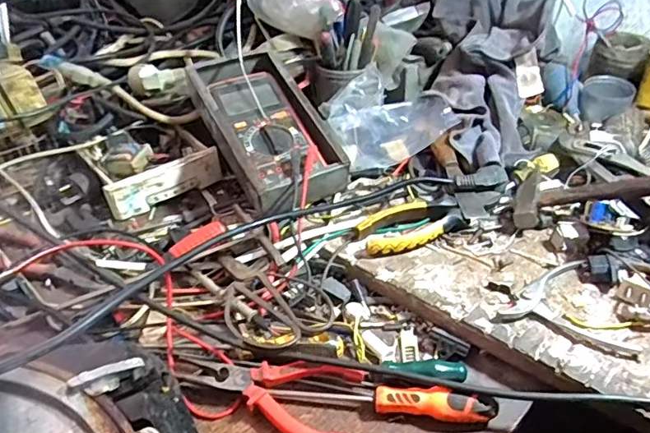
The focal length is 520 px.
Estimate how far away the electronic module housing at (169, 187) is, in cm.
60.3
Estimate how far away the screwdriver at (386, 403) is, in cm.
40.9
